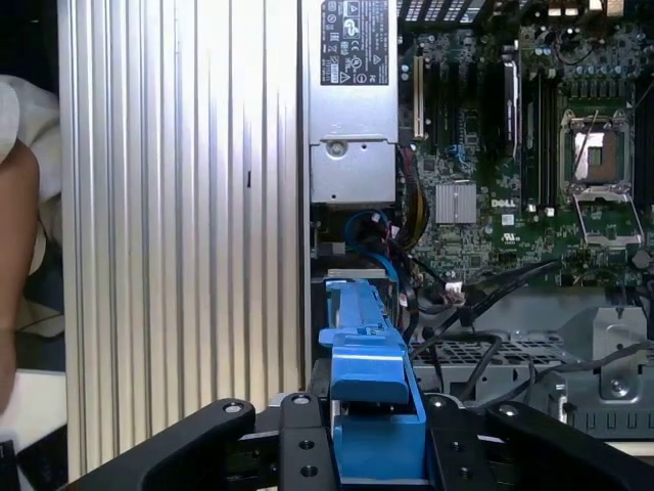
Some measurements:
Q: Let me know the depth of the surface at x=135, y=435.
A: 47.3 cm
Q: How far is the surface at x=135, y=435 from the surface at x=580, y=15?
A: 67.8 cm
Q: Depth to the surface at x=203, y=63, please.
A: 46.1 cm
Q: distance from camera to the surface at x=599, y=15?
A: 41.7 cm
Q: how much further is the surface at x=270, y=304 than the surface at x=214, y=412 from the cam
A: 36.4 cm
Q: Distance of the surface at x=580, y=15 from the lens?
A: 41.7 cm
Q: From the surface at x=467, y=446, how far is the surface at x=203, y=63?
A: 48.2 cm
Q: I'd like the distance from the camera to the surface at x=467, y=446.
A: 9.5 cm
